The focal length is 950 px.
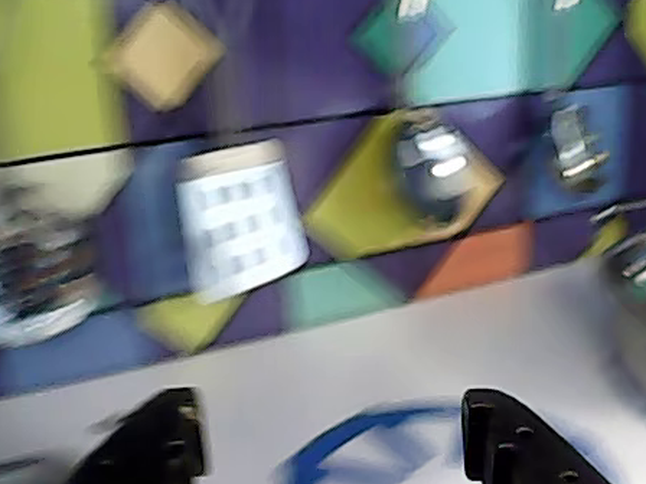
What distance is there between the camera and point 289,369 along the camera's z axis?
1.130 feet

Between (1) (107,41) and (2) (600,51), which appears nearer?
(1) (107,41)

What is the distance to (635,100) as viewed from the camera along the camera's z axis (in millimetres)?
415

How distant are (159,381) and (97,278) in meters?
0.044

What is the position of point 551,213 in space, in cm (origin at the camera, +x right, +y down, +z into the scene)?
(10.1, -1.2, 41.4)

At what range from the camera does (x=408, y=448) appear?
11.72 inches

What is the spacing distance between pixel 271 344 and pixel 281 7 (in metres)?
0.126

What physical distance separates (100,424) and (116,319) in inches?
1.53

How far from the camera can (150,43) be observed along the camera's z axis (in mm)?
311

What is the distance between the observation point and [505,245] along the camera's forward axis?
15.98 inches

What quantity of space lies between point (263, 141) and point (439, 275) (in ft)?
0.333

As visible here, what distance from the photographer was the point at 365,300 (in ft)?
1.252

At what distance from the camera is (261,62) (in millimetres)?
331

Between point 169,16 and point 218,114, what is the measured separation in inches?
1.52

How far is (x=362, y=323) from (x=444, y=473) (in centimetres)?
10.2

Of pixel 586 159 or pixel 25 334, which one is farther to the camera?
pixel 586 159

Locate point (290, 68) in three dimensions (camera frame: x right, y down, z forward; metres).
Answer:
(-0.012, -0.062, 0.336)

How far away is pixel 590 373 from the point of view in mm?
333

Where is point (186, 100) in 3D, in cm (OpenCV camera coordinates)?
(-4.6, -4.8, 32.3)

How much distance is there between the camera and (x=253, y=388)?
13.13 inches
